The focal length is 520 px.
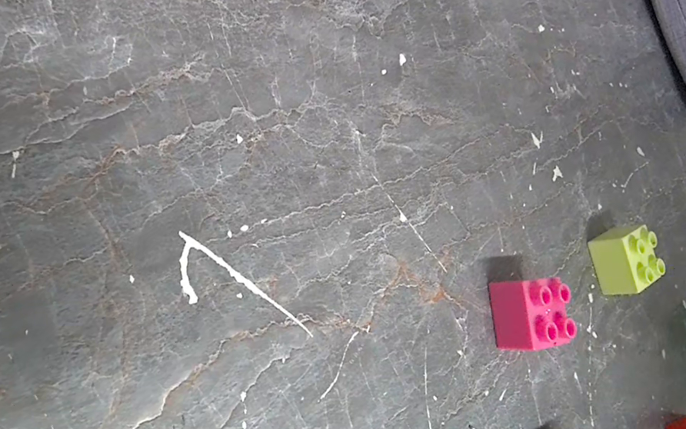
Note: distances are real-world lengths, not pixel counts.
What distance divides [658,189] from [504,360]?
0.22 meters

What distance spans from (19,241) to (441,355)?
0.20 meters

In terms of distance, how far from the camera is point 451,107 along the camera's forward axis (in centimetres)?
30.2

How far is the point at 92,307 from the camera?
157mm

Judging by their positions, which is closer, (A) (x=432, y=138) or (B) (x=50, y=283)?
(B) (x=50, y=283)

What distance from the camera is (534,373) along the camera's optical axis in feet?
1.02

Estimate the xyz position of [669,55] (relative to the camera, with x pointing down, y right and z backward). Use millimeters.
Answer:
(-119, 249, -504)

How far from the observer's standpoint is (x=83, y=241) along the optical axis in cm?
15.8

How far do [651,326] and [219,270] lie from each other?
0.32 m

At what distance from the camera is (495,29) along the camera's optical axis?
34.5 centimetres

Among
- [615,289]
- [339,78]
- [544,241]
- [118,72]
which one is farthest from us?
[615,289]

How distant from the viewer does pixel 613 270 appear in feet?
1.19

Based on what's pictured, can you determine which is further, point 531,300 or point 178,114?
point 531,300

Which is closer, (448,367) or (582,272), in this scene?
(448,367)

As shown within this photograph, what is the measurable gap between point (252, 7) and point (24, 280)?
0.471 feet

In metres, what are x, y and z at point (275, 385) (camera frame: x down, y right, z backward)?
(0.062, -0.027, -0.200)

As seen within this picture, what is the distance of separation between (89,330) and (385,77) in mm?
184

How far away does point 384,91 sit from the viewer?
270 millimetres

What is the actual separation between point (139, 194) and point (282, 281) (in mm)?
68

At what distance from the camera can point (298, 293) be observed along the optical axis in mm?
214

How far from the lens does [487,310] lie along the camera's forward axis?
29.4 cm

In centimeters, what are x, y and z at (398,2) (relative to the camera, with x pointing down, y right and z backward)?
(-10.3, 2.5, -29.0)

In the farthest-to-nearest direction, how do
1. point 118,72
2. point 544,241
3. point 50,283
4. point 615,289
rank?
point 615,289
point 544,241
point 118,72
point 50,283
